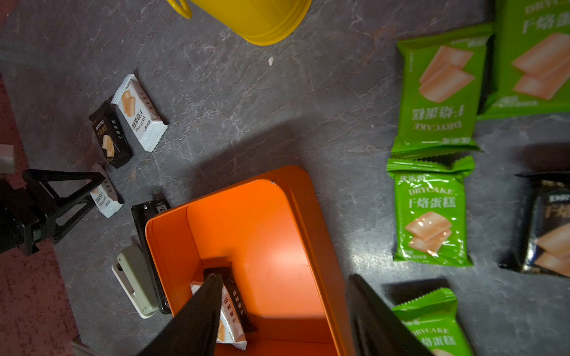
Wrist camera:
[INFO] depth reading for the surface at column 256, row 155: 0.219 m.
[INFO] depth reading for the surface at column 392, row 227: 0.175 m.
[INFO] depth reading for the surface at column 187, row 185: 0.269 m.
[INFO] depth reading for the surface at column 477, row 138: 0.143 m.
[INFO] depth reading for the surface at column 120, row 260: 0.315 m.
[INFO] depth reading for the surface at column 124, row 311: 0.394 m.
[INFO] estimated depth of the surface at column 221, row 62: 0.219 m.
